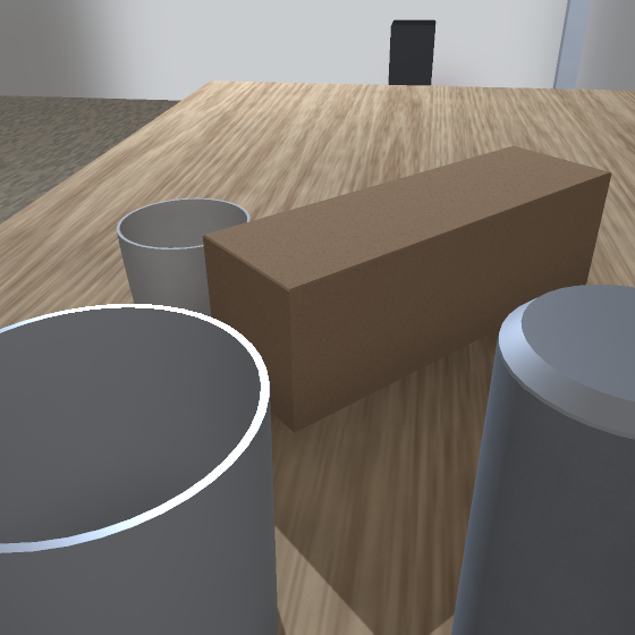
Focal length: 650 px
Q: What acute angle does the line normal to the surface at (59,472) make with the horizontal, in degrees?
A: 1 degree
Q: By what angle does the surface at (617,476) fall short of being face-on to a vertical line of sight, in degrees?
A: 90 degrees
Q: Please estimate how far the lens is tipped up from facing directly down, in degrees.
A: 59 degrees
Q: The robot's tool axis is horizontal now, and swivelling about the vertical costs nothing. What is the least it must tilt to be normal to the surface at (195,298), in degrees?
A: 4 degrees
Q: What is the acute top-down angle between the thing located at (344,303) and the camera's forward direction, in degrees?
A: 53 degrees
